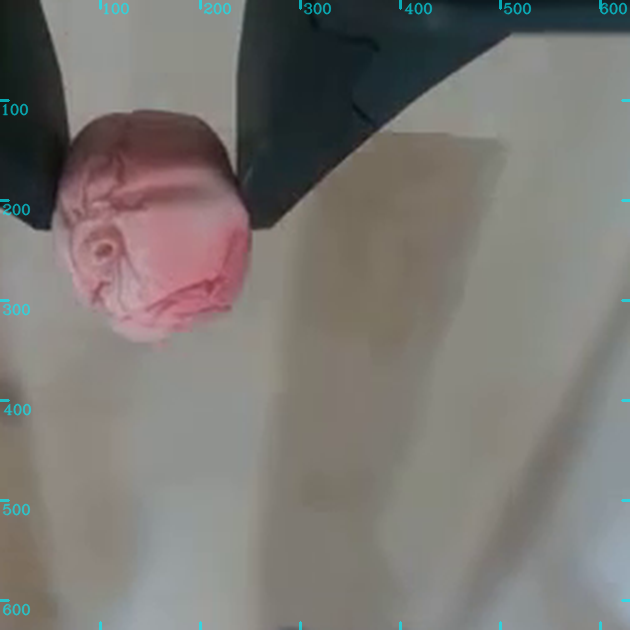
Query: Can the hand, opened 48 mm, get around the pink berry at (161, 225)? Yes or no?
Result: yes
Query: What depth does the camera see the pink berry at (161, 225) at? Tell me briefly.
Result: It's about 93 mm away.
